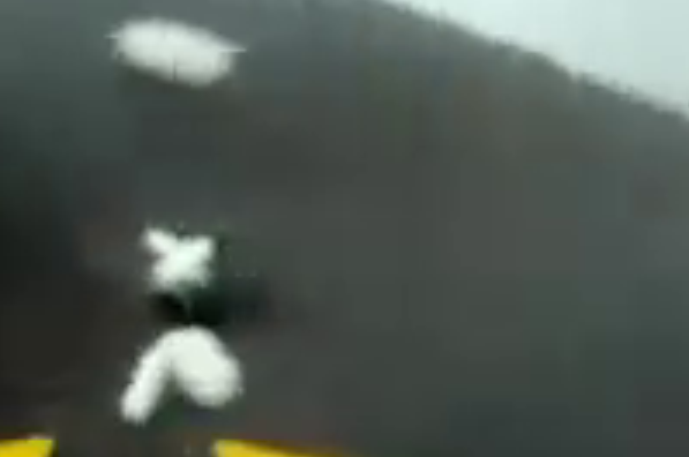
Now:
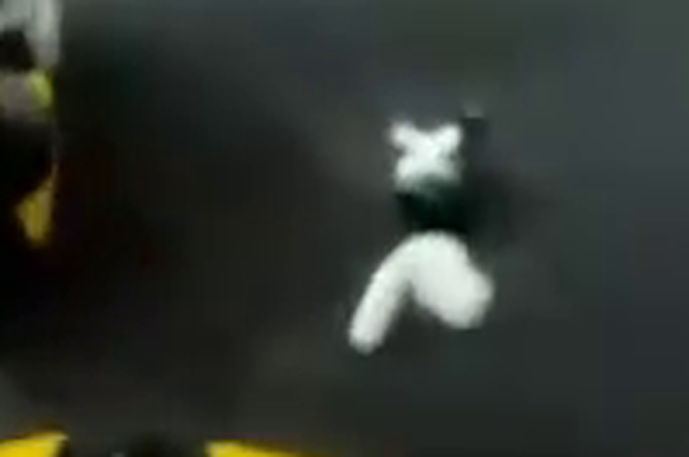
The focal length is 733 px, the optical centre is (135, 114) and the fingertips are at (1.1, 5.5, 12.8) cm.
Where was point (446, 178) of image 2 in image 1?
[200, 283]
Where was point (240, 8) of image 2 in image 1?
[5, 104]
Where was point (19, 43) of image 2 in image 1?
out of view
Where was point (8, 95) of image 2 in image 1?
out of view
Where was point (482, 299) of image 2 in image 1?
[233, 384]
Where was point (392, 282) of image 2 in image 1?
[157, 367]
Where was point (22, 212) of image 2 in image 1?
out of view
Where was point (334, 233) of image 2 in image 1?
[102, 322]
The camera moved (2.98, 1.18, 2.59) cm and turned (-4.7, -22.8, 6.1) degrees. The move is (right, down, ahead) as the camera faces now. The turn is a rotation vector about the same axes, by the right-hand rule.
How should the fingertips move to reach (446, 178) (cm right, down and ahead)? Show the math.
In image 1: (200, 283)
Lens distortion: too large to triangulate
Depth ≈ 17.1 cm
Right of the camera ≈ 7.8 cm
Down from the camera ≈ 1.6 cm
From the fingertips = (right, down, depth) − fingertips = (7.8, 1.6, 17.1) − (1.1, 5.5, 12.8) = (6.7, -3.9, 4.3) cm
Would the fingertips close on that exact spot? no
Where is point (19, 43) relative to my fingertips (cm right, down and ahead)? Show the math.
In image 1: out of view, so can't triangulate
Depth ≈ 22.2 cm
Right of the camera = (x − centre x) × depth ÷ focal length = (19 − 135) × 22.2 ÷ 733 = -3.5 cm
Down from the camera = (y − centre y) × depth ÷ focal length = (43 − 114) × 22.2 ÷ 733 = -2.2 cm
From the fingertips = (right, down, depth) − fingertips = (-3.5, -2.2, 22.2) − (1.1, 5.5, 12.8) = (-4.6, -7.7, 9.4) cm
Would the fingertips close on that exact spot? no
